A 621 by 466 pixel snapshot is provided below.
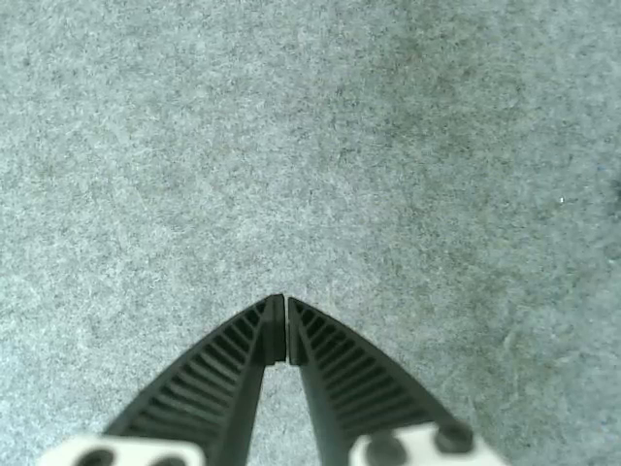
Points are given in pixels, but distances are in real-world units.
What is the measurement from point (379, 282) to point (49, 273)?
199 mm

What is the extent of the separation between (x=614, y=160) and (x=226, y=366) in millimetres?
243

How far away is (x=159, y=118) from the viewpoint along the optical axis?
10.08 inches

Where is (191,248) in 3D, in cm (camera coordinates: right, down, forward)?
(-6.9, 0.8, 26.0)

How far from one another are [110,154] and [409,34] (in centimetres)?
18.5

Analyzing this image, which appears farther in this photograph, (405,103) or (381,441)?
(405,103)

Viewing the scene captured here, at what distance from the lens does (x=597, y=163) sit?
0.788 ft

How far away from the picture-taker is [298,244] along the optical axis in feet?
0.838

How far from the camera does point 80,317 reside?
268 mm

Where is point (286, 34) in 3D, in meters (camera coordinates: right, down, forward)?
(-0.012, -0.113, 0.248)

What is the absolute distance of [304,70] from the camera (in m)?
0.249

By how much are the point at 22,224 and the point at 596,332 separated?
341 mm

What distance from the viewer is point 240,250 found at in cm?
25.8

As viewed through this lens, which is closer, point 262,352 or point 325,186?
point 262,352

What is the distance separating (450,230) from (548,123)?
0.078m

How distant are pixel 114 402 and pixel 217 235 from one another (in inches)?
4.83

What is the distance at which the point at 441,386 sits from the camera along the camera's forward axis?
10.02 inches

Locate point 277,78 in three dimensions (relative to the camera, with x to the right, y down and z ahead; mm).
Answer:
(-18, -89, 250)

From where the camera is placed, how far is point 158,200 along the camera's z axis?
0.259 metres

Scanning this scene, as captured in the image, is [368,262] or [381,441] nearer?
[381,441]

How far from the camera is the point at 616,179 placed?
0.240 meters

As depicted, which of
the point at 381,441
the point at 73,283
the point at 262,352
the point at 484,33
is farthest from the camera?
the point at 73,283

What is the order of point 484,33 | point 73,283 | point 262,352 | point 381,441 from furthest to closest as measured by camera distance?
1. point 73,283
2. point 484,33
3. point 262,352
4. point 381,441
